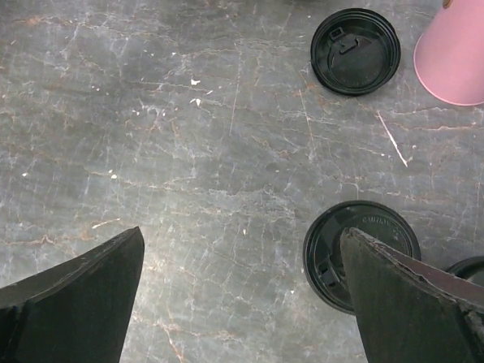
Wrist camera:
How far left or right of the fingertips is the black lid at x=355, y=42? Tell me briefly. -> It comes to 12.1 cm right.
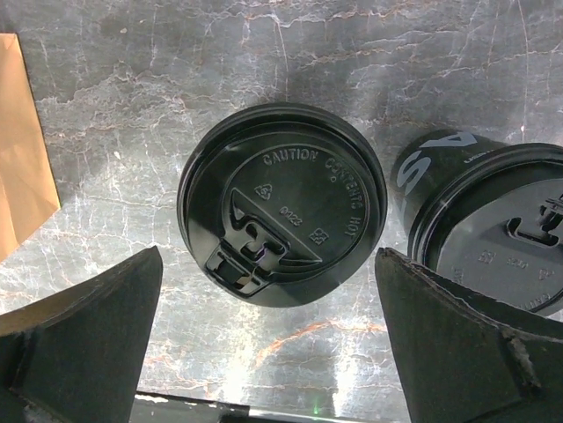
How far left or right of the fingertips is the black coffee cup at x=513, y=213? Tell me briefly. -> It comes to 10.0 cm right.
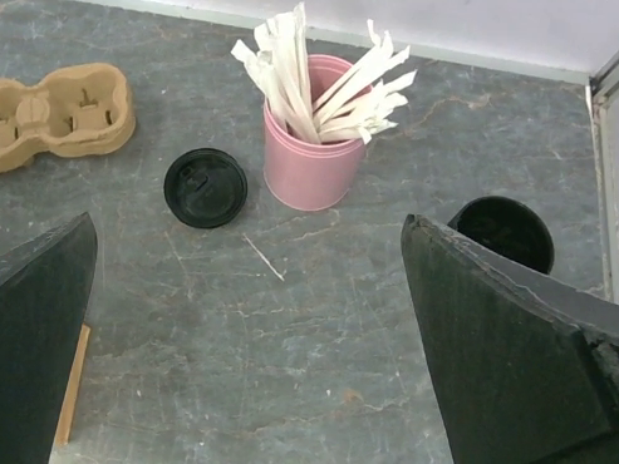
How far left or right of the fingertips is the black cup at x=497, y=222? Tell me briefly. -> It comes to 22.7 cm right.
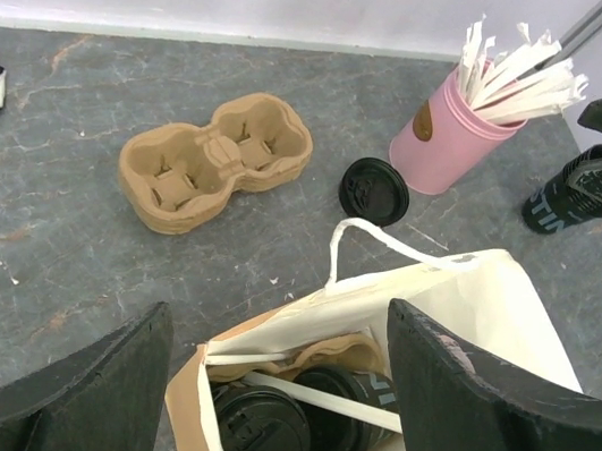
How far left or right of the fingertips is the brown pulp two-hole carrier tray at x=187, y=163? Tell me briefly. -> It comes to 10.3 cm left.
